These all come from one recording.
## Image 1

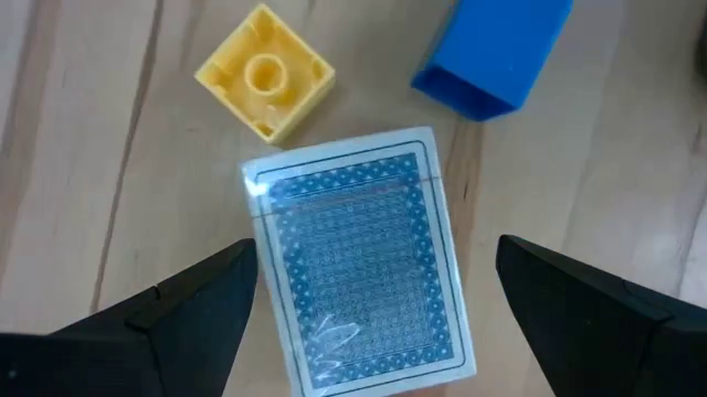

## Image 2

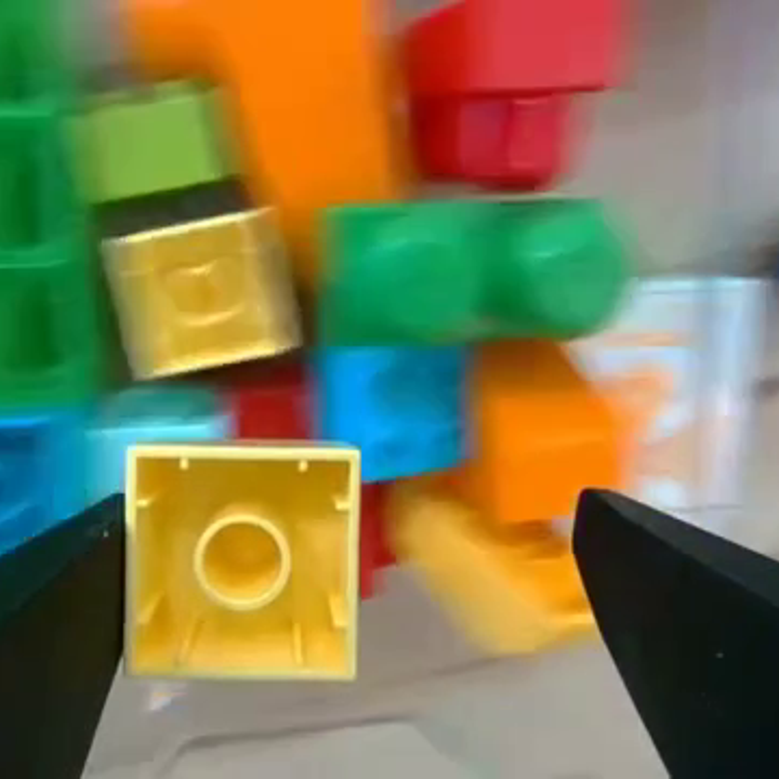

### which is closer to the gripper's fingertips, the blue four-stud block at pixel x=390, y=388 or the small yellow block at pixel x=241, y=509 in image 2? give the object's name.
the small yellow block

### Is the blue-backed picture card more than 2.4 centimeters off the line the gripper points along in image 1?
no

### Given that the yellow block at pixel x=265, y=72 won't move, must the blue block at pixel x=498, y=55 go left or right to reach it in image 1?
left

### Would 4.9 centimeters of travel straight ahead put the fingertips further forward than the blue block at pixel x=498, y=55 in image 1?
yes

